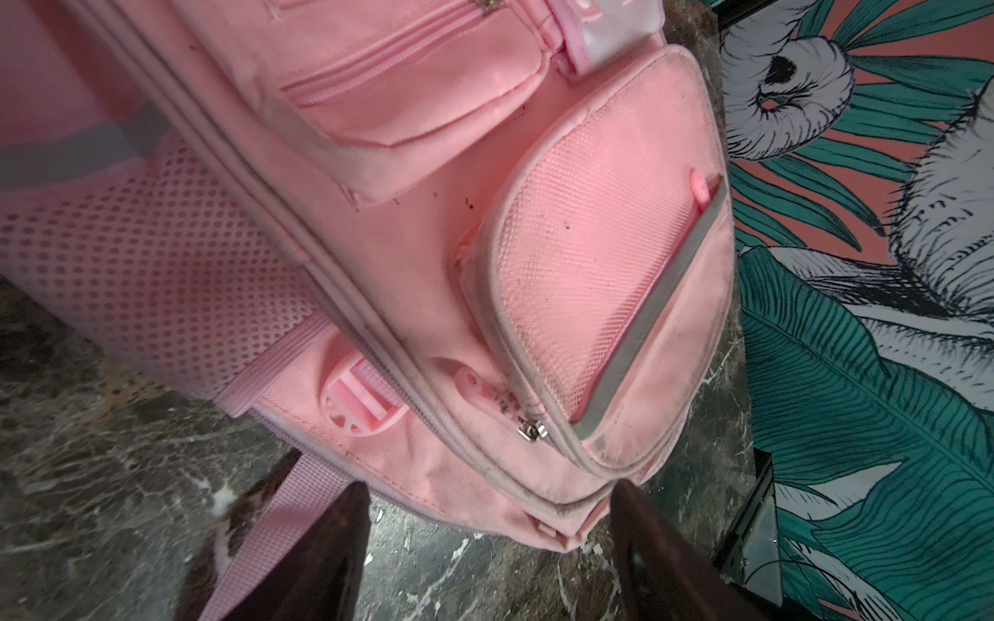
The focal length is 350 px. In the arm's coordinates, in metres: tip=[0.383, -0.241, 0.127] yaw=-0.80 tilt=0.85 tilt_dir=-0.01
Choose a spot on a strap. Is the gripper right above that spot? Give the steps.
Strap: at (263, 532)
Going straight down, the gripper lands at: (377, 439)
Offset right in the picture ≈ -0.037 m
Offset up in the picture ≈ -0.032 m
Picture right, in the arm's axes = (cos(yaw), sin(yaw)) = (cos(-0.80), sin(-0.80)) = (0.697, -0.717)
Picture up, in the arm's axes = (-sin(yaw), cos(yaw)) = (0.717, 0.697)
Move = offset right × picture right + offset up × picture up = -0.037 × (0.697, -0.717) + (-0.032) × (0.717, 0.697) = (-0.049, 0.004) m
Goal = tip + move = (0.383, -0.241) + (-0.049, 0.004) = (0.334, -0.237) m
Length of the move = √((-0.049)² + 0.004²) = 0.049 m
Lined up (within 0.02 m)? 0.049 ≥ 0.02, so no
